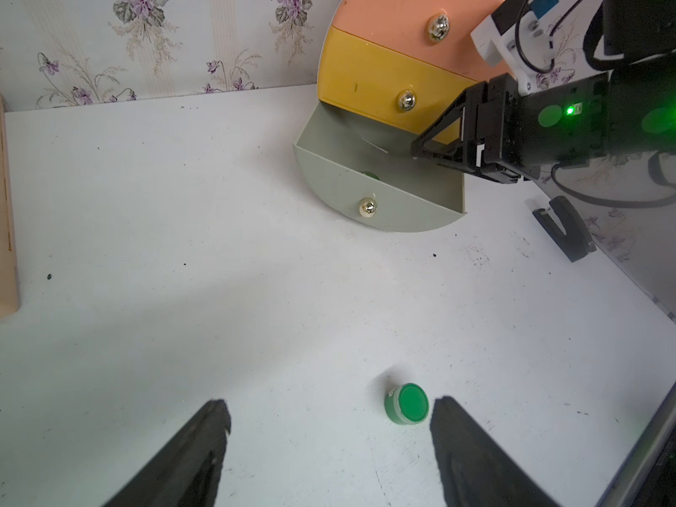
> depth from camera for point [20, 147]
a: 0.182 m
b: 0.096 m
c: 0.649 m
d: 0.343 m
d
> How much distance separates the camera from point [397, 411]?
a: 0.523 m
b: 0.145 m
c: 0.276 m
c
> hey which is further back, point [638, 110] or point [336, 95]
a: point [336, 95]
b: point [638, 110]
a
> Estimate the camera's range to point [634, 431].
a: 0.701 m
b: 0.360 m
b
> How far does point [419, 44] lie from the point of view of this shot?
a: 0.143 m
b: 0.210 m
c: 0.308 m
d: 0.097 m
c
